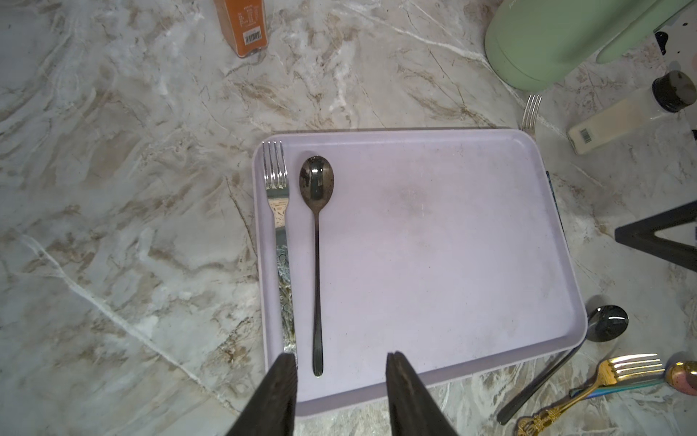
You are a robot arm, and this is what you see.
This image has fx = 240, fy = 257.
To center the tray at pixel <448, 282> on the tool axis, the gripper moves 11.9 centimeters right and 9.5 centimeters down.
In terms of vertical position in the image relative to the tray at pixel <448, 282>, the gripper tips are further down.
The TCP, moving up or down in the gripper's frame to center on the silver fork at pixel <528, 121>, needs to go 5.1 centimeters up.
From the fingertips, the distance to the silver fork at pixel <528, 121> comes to 42.2 centimeters.
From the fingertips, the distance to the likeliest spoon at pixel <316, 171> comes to 19.3 centimeters.
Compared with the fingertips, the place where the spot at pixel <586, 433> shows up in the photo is lower.
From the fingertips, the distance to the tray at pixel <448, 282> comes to 22.0 centimeters.
